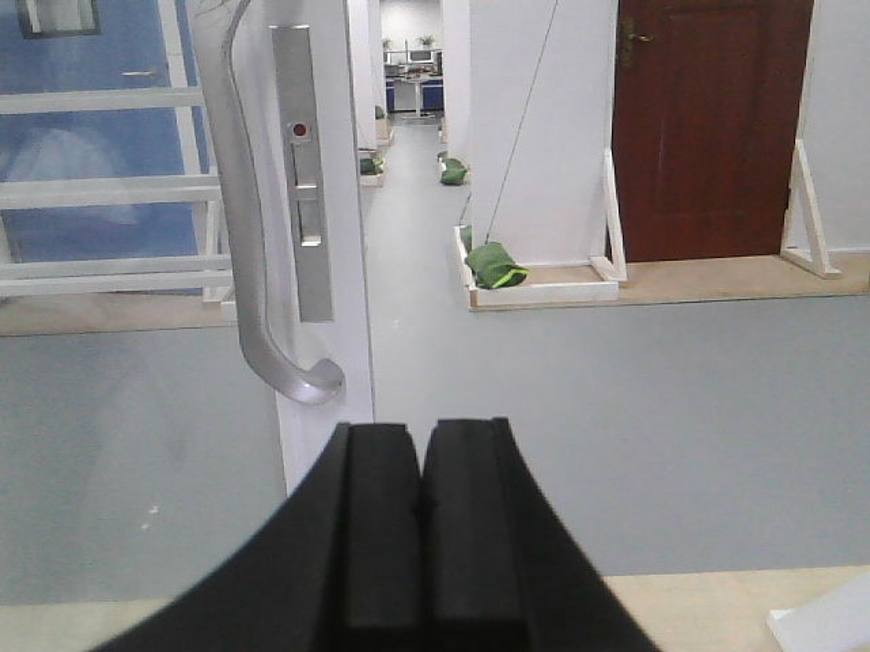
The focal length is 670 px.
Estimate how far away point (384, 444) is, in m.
0.108
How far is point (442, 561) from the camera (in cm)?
8.2
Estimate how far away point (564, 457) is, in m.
1.741
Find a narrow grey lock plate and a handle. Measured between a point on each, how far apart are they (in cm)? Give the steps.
Narrow grey lock plate: at (291, 41), depth ≈ 46.8 cm
Handle: at (313, 386), depth ≈ 50.5 cm
Offset across the image ≈ 24.4 cm
Depth offset = 50.5 − 46.8 = 3.7 cm
Straight-line distance = √(offset across the image² + depth offset²) = √(24.4² + 3.7²) = 24.7 cm
